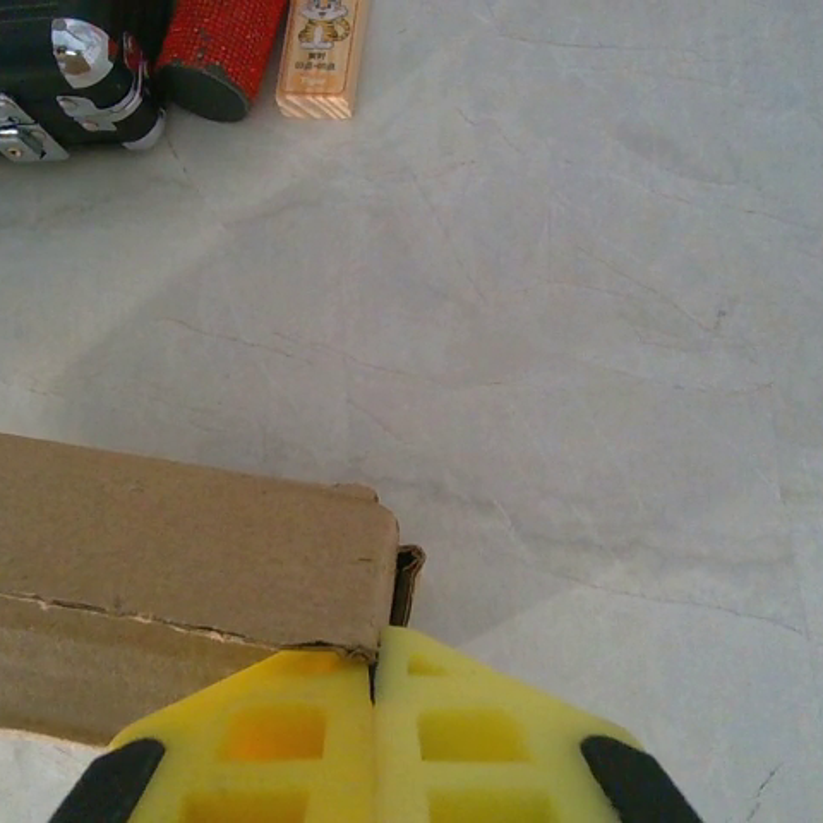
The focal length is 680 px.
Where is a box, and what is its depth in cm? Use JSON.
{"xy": [23, 583], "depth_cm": 9.6}
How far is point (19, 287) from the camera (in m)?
0.28
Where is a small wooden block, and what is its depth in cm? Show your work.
Position in the image: (324, 38)
Endpoints: (283, 51), (359, 63)
Span in pixels = √((359 - 283)² + (63 - 51)²) = 77 px
True span ≈ 3.1 cm
Distance from the camera = focal length · true span / span in pixels = 680 · 3.1 / 77 = 27.4 cm
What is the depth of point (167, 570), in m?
0.10
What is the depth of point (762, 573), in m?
0.23
